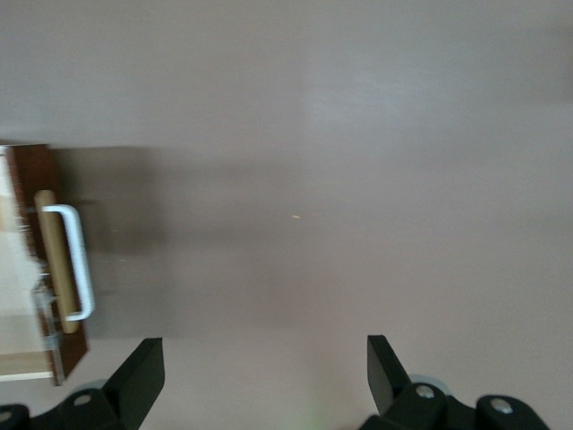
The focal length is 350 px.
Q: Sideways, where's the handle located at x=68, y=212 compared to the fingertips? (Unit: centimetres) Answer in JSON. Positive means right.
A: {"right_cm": -28.0}
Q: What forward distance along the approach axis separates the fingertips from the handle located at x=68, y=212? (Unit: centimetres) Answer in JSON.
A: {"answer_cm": 30.2}
